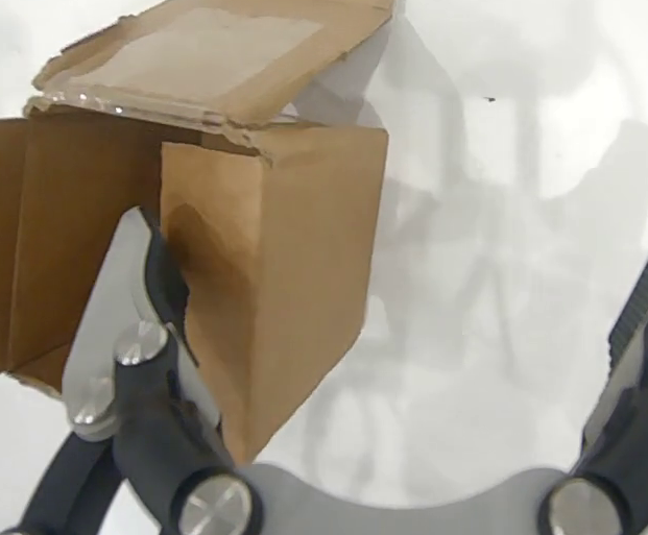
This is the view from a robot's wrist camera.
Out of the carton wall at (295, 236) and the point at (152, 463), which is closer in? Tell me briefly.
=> Going with the point at (152, 463).
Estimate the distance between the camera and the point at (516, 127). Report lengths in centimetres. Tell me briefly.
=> 15 centimeters from the camera.
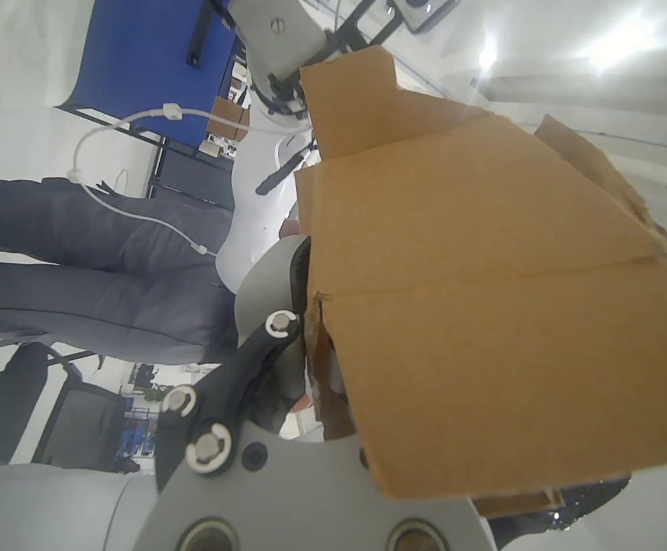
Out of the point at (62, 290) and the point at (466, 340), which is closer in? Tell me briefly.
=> Going with the point at (466, 340).
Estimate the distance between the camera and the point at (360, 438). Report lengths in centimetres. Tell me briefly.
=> 7 centimeters from the camera.
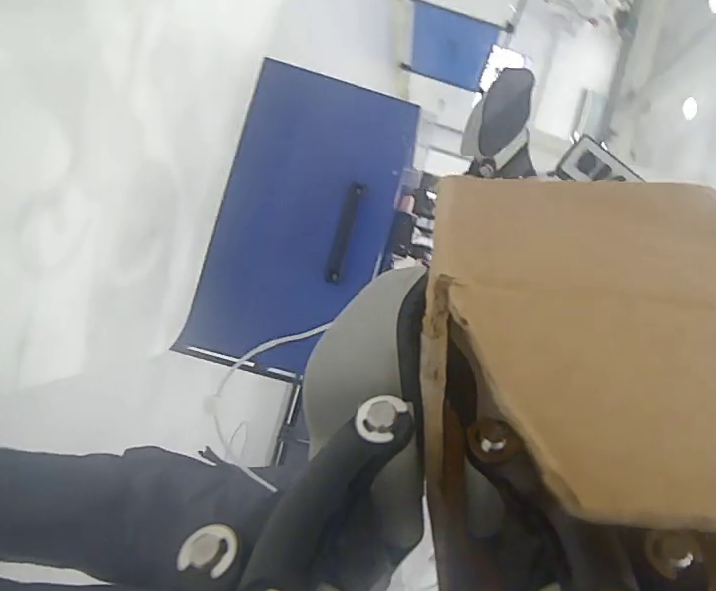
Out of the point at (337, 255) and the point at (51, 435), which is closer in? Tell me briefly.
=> Going with the point at (337, 255).
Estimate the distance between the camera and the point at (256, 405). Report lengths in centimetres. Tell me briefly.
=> 369 centimeters from the camera.
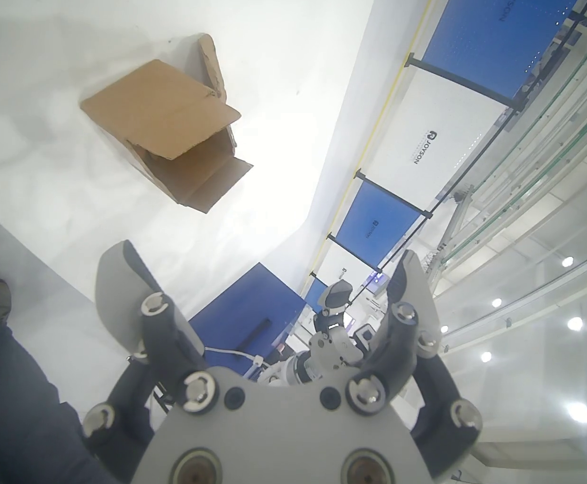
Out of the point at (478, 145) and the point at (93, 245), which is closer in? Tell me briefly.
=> Going with the point at (93, 245).
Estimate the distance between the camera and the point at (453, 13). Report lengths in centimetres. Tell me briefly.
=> 200 centimeters from the camera.
